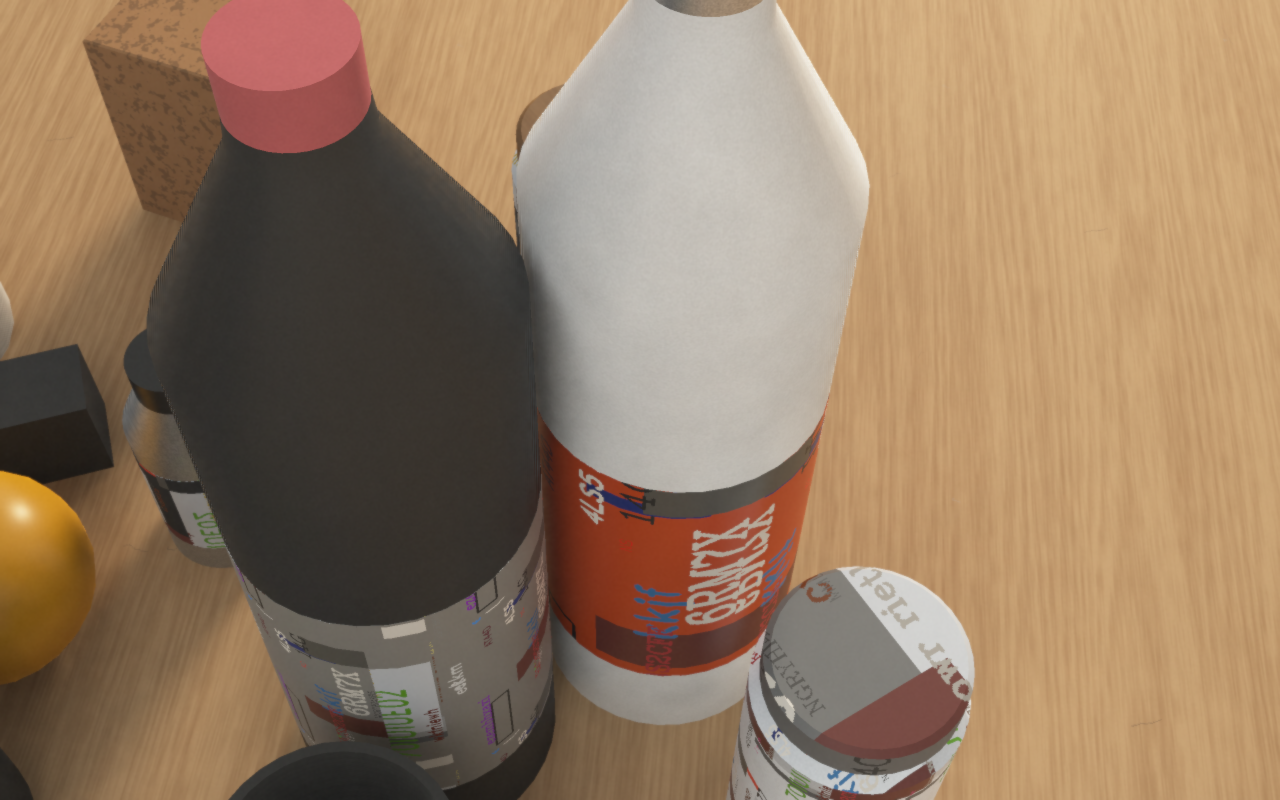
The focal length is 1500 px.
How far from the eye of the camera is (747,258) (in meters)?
0.34

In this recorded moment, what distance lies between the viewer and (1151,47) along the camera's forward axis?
0.76m

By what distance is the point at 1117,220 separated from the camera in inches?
26.98

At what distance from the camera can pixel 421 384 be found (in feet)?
1.06

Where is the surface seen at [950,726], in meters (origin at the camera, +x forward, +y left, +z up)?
(0.401, -0.083, -0.087)

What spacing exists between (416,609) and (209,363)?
0.310 ft

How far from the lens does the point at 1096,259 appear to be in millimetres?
671

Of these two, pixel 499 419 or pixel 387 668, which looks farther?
pixel 387 668

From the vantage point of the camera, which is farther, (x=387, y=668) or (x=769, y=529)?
(x=769, y=529)

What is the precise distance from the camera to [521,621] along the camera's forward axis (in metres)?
0.43

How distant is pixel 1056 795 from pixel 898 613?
15.1 centimetres

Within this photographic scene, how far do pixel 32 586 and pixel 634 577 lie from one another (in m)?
0.21

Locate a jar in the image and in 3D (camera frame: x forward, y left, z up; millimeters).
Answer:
(854, 693), at (404, -58, -79)

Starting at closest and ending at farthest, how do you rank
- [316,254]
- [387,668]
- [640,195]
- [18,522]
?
[316,254] < [640,195] < [387,668] < [18,522]

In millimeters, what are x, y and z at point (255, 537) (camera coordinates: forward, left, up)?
(361, 92, -33)

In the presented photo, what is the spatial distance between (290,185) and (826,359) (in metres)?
0.16

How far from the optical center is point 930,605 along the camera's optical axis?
0.42 metres

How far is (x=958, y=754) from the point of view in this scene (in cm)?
53.3
